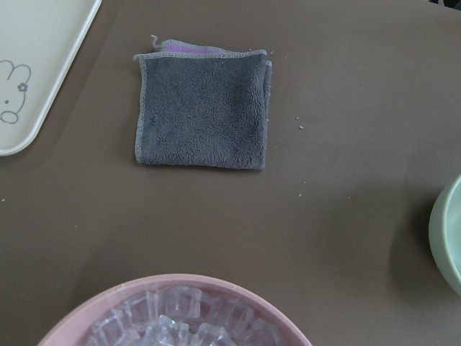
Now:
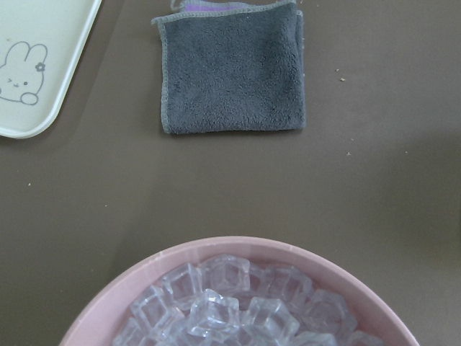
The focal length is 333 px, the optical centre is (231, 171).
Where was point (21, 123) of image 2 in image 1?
[0, 140]
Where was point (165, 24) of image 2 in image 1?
[146, 61]
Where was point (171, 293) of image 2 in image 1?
[129, 315]
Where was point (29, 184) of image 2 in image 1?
[3, 200]
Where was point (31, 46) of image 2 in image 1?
[15, 66]
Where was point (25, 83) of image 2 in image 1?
[6, 101]
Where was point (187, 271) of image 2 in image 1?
[145, 297]
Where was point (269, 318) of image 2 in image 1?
[213, 343]
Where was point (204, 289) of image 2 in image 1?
[159, 314]
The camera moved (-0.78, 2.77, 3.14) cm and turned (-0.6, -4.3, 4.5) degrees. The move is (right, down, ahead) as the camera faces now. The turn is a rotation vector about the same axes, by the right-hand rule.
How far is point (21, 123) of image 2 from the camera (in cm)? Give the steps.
Match in image 1: (0, 140)
Lens distortion: small
Corrected for the turn = (0, 140) rotated by (0.6, 4.3, -4.5) degrees = (33, 154)
Disparity in y = 154 - 123 = 31 px
Pixels from centre = 154 - 171 = -17 px
Depth = (focal length × move down - pixels from centre × move ahead) / disparity = (333 × 2.77 - (-17) × 3.14) / 31 = (922.41 - (-53.38)) / 31 = 975.79 / 31 = 31.5 cm
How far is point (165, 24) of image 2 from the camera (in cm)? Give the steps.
Match in image 1: (146, 61)
Lens distortion: small
Corrected for the turn = (146, 61) rotated by (0.6, 4.3, -4.5) degrees = (164, 65)
Disparity in y = 65 - 24 = 41 px
Pixels from centre = 65 - 171 = -106 px
Depth = (focal length × move down - pixels from centre × move ahead) / disparity = (333 × 2.77 - (-106) × 3.14) / 41 = (922.41 - (-332.84)) / 41 = 1255.25 / 41 = 30.6 cm
